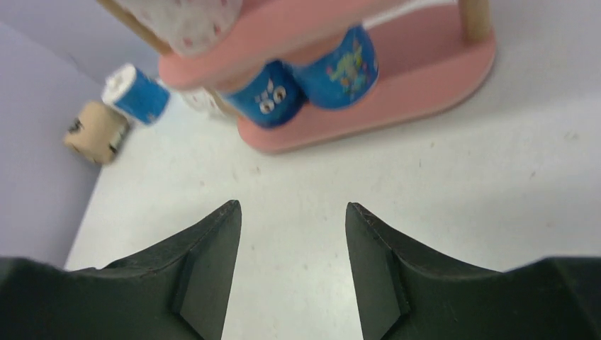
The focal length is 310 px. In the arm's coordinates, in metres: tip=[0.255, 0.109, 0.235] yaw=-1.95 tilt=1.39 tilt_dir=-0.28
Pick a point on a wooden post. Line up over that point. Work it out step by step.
Wooden post: pixel (472, 17)
Where the gripper would land: (404, 275)
Offset right in the image ≈ 0.133 m
Offset up in the image ≈ 0.262 m
Image right, in the arm's axes = (cos(yaw), sin(yaw)) = (cos(-1.95), sin(-1.95)) = (-0.370, -0.929)
Image up, in the arm's axes = (-sin(yaw), cos(yaw)) = (0.929, -0.370)
Move = offset right × image right + offset up × image up = 0.133 × (-0.370, -0.929) + 0.262 × (0.929, -0.370) = (0.194, -0.220) m
New position = tip + move = (0.255, 0.109) + (0.194, -0.220) = (0.449, -0.111) m
Distance to move = √(0.194² + (-0.220)²) = 0.293 m
Already lined up (within 0.02 m)? 0.293 ≥ 0.02, so no
